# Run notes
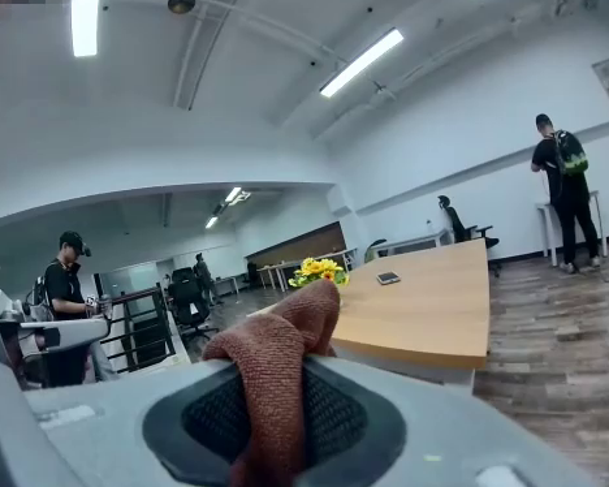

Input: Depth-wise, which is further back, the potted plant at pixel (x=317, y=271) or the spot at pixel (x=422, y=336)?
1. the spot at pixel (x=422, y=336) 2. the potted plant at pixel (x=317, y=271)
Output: 2
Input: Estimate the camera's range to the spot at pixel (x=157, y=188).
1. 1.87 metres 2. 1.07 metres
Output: 1
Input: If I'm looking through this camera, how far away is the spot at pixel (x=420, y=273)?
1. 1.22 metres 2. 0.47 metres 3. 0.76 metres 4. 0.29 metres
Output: 3
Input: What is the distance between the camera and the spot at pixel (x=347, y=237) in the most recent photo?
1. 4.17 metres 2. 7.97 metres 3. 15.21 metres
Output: 1
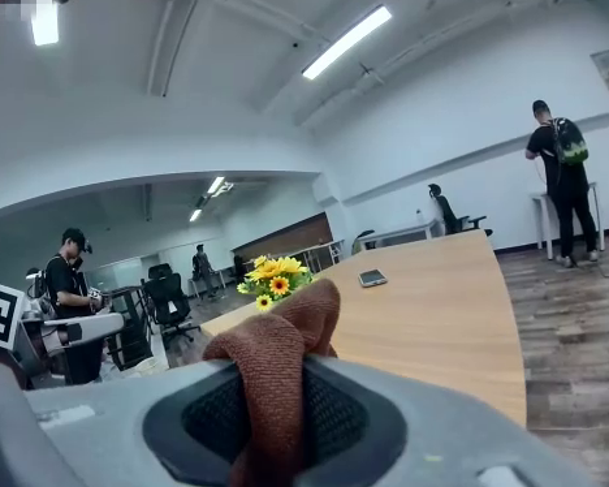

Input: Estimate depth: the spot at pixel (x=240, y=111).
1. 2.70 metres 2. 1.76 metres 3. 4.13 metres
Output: 1
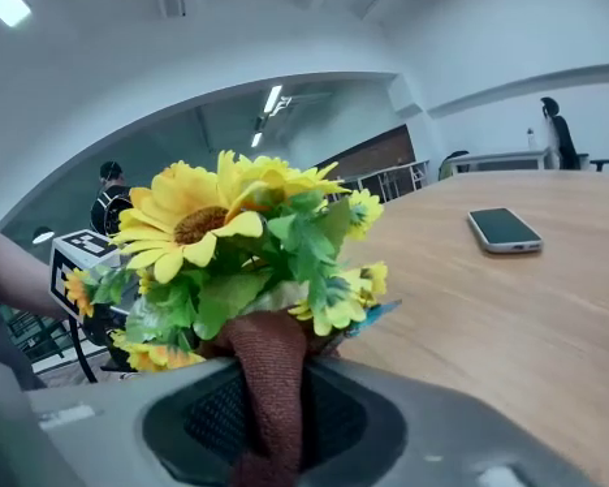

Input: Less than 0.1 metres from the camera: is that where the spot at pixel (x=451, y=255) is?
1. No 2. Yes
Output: 1
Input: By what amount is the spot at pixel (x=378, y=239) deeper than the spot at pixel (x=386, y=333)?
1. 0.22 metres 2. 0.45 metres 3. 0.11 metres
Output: 1
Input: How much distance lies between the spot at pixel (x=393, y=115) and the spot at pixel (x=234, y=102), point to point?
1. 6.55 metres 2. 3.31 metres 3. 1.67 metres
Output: 2
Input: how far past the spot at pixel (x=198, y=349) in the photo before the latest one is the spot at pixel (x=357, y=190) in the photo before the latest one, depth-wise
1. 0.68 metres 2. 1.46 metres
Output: 2
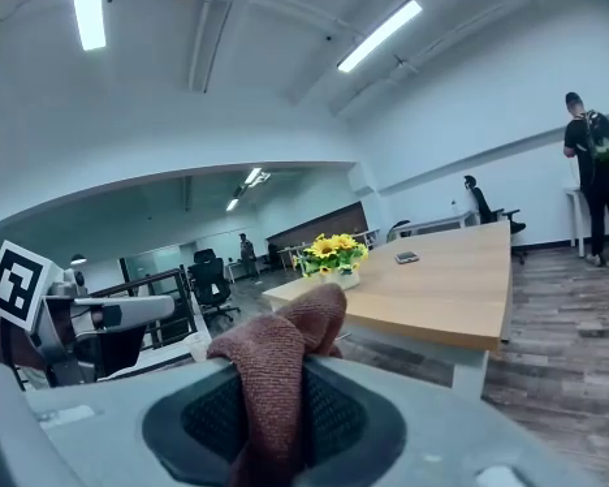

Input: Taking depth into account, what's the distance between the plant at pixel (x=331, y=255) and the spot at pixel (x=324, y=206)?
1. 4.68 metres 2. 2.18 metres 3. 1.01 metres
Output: 1
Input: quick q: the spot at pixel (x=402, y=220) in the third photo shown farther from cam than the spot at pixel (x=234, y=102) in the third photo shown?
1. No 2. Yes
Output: 1
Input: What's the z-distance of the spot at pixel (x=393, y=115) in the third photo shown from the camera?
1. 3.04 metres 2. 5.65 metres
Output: 1
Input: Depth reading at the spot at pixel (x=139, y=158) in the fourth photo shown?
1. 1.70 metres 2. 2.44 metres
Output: 1
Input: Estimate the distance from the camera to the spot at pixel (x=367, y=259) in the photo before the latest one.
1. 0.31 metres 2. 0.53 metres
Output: 1
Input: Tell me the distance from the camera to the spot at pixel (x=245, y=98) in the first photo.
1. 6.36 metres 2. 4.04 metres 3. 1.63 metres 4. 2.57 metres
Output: 4
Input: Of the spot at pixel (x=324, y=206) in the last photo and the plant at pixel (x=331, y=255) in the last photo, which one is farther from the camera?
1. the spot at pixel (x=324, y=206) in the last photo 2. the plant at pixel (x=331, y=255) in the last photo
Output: 1
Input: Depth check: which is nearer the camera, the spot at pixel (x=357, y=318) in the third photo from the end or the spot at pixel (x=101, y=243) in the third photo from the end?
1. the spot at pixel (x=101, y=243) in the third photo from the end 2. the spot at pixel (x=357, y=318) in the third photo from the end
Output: 2
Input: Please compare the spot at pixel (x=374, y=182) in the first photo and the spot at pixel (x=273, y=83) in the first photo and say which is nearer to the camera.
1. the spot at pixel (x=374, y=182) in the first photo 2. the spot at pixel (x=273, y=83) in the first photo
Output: 2
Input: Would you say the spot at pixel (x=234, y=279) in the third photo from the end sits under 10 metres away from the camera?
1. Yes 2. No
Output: 1
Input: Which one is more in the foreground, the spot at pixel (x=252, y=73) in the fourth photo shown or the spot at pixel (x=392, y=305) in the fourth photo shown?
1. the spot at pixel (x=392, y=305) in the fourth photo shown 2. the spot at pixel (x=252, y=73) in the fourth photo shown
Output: 1
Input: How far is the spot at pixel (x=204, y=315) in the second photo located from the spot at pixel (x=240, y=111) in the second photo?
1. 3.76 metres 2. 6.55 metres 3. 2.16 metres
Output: 1
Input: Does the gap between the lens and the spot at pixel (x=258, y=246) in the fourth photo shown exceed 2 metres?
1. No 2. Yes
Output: 2
